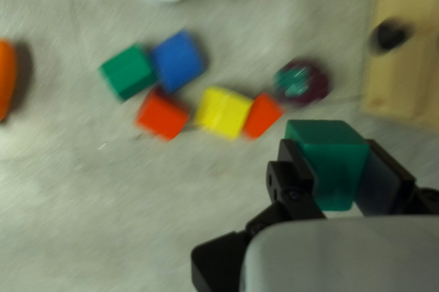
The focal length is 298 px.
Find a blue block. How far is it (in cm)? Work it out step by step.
Location: (177, 60)
Edges: (156, 74), (198, 48)
Size in the image = √((198 - 156)² + (74 - 48)²) = 49 px
True size ≈ 4.6 cm
Depth = focal length × true size / size in the image = 298 × 4.6 / 49 = 28.0 cm
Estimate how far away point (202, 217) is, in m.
0.377
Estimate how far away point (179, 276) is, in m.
0.399
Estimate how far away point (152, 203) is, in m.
0.352
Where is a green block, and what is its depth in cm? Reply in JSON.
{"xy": [327, 146], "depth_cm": 14.2}
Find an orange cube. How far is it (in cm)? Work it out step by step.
Location: (261, 114)
Edges: (250, 107), (269, 127)
Size in the image = √((269 - 250)² + (127 - 107)²) = 28 px
True size ≈ 2.8 cm
Depth = focal length × true size / size in the image = 298 × 2.8 / 28 = 29.8 cm
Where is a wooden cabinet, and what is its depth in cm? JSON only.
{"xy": [414, 84], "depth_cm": 30.0}
